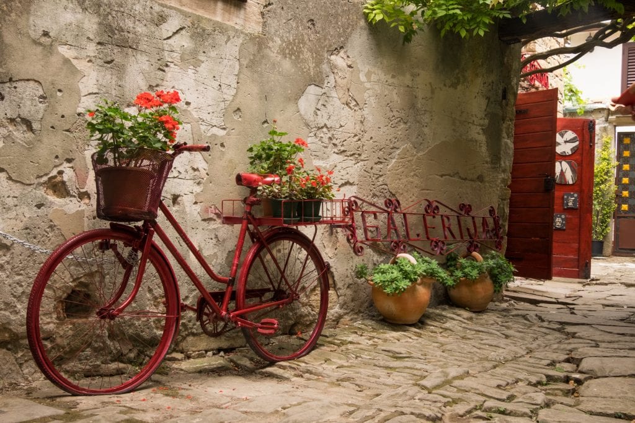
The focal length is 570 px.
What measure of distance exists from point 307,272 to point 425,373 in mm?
1168

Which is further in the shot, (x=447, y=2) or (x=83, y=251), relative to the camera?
(x=447, y=2)

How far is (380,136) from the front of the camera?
4.71 m

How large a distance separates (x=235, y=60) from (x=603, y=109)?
471 inches

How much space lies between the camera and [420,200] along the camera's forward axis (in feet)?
16.8

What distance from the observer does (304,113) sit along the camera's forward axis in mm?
4105

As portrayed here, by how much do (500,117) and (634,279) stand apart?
13.6 feet

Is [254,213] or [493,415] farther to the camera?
[254,213]

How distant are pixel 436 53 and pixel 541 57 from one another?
8.93 ft

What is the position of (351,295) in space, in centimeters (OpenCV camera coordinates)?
(27, 67, 449)

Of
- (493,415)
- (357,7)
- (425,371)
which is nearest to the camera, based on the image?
(493,415)

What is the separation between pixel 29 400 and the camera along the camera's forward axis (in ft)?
8.30

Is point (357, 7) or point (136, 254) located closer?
point (136, 254)

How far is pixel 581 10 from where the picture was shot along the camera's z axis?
5000mm

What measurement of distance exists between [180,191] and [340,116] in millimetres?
1542

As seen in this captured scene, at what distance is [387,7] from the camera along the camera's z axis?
4.47m

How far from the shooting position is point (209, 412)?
8.18 ft

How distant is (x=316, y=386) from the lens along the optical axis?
302 cm

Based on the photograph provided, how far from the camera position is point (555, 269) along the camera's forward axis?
8.51 metres

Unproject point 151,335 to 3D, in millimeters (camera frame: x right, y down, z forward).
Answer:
(-944, 706, 3219)

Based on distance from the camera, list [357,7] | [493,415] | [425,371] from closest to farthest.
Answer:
1. [493,415]
2. [425,371]
3. [357,7]

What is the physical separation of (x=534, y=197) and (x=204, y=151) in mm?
5013

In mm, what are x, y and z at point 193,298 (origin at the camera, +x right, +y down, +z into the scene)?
(-755, 531, 3434)
